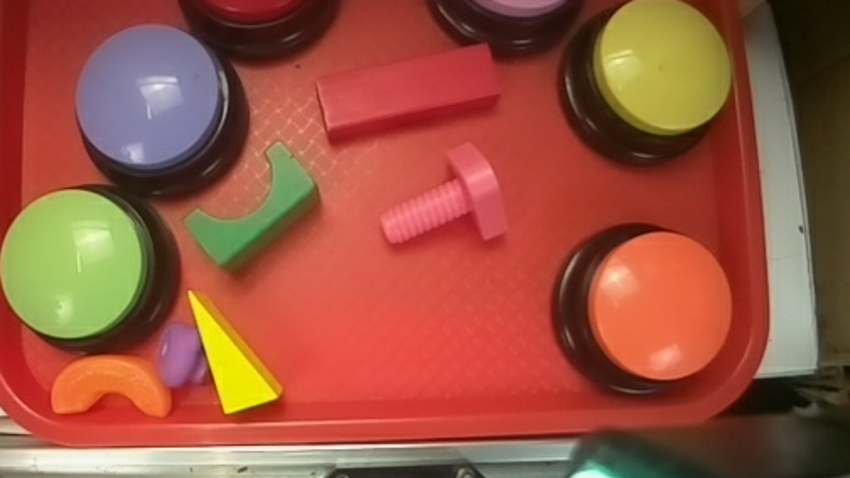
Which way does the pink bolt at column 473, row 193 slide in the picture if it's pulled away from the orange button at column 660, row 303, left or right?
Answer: Left.
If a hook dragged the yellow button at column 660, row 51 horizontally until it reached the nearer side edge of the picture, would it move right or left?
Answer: Right.
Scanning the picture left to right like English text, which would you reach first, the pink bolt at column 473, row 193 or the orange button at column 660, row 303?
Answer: The pink bolt.
